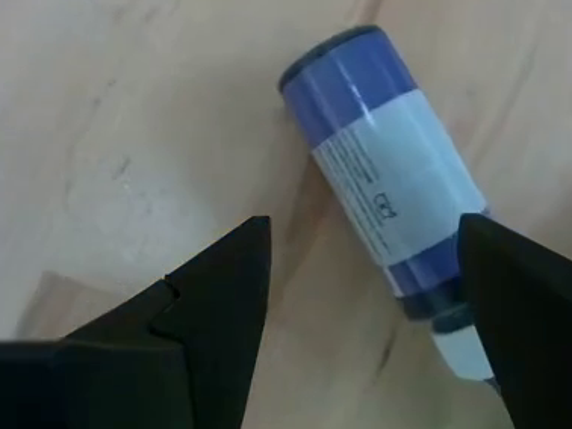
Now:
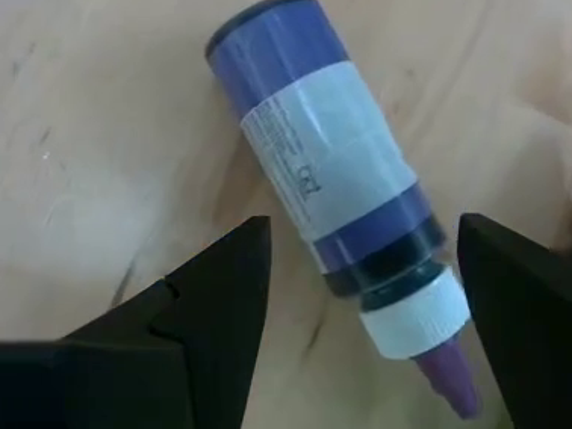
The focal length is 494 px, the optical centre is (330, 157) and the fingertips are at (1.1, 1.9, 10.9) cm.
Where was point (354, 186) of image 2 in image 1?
[430, 212]
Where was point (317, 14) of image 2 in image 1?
[385, 46]
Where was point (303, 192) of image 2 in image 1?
[378, 218]
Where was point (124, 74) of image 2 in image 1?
[198, 107]
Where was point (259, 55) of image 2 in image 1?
[331, 88]
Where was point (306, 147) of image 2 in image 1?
[382, 175]
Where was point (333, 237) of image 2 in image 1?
[407, 262]
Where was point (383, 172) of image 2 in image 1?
[456, 198]
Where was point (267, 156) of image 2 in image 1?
[340, 183]
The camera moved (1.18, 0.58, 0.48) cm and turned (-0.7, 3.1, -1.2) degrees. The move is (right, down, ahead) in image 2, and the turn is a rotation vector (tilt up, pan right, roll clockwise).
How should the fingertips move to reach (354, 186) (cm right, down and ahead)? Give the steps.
Match in image 1: (430, 212)
Lens distortion: small
Without the rotation = (430, 212) rotated by (0.7, -3.1, 1.2) degrees = (401, 207)
Parallax in x = 401 - 354 = 47 px
Pixels from centre = 401 - 330 = 71 px
Depth = (focal length · move right - pixels from centre · move ahead) / parallax = (494 · 1.18 - 71 · 0.48) / 47 = (582.92 - 34.08) / 47 = 548.84 / 47 = 11.7 cm
Right of the camera = (x - centre x) · depth / focal length = (354 - 330) · 11.7 / 494 = 0.6 cm
Down from the camera = (y - centre y) · depth / focal length = (186 - 157) · 11.7 / 494 = 0.7 cm
Offset = (right, down, depth) - fingertips = (0.6, 0.7, 11.7) - (1.1, 1.9, 10.9) = (-0.5, -1.2, 0.8) cm
Between the fingers? maybe
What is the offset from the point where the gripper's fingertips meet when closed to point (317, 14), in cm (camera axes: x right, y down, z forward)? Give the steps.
Match in image 1: (385, 46)
Lens distortion: small
Without the rotation = (385, 46) rotated by (0.7, -3.1, 1.2) degrees = (361, 41)
Parallax in x = 361 - 317 = 44 px
Pixels from centre = 361 - 330 = 31 px
Depth = (focal length · move right - pixels from centre · move ahead) / parallax = (494 · 1.18 - 31 · 0.48) / 44 = (582.92 - 14.88) / 44 = 568.04 / 44 = 12.9 cm
Right of the camera = (x - centre x) · depth / focal length = (317 - 330) · 12.9 / 494 = -0.3 cm
Down from the camera = (y - centre y) · depth / focal length = (14 - 157) · 12.9 / 494 = -3.7 cm
Offset = (right, down, depth) - fingertips = (-0.3, -3.7, 12.9) - (1.1, 1.9, 10.9) = (-1.4, -5.6, 2.0) cm
Between the fingers? no
